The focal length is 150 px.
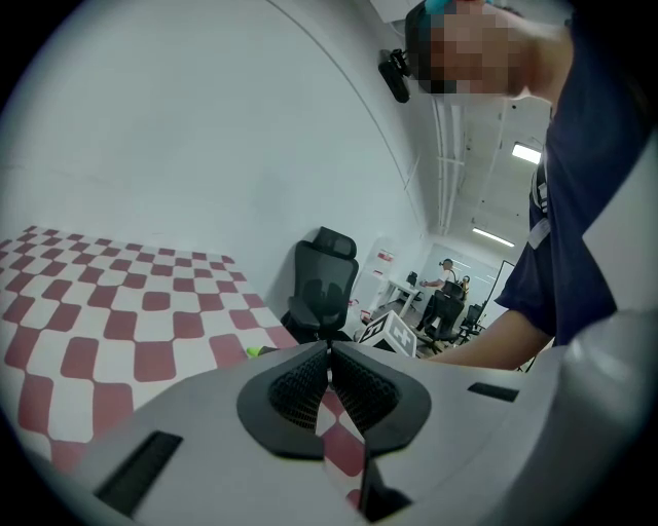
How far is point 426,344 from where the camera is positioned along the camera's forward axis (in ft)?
6.575

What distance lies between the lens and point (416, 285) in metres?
4.238

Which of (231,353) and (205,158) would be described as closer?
(231,353)

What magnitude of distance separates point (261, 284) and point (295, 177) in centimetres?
67.5

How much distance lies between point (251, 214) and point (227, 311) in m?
0.534

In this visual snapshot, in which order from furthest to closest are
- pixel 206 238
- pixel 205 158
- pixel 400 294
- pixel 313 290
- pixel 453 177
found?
1. pixel 400 294
2. pixel 453 177
3. pixel 313 290
4. pixel 206 238
5. pixel 205 158

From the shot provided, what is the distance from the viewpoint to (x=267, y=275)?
93.5 centimetres

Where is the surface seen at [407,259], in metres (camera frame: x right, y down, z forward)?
(1.809, -0.073, 3.302)

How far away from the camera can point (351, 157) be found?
1020mm

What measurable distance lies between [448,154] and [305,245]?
219.5 centimetres

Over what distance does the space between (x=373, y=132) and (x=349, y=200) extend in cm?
65.8

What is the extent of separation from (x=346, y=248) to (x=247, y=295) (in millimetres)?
797

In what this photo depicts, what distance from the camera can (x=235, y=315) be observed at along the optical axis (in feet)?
1.178

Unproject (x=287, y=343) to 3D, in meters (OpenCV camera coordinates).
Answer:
(-0.100, 0.199, 0.348)

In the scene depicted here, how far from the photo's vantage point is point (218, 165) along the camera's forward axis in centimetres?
51.4

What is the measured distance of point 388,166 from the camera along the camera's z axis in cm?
139.3

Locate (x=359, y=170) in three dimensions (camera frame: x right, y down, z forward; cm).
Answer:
(25.2, -75.0, 113.2)

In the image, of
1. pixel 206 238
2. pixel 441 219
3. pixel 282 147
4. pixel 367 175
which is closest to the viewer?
pixel 206 238

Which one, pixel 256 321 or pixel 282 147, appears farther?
pixel 282 147

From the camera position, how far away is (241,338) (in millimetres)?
298

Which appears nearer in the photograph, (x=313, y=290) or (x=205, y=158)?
(x=205, y=158)

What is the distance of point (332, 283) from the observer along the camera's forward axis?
1084 mm

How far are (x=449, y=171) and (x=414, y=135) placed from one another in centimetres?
75.2
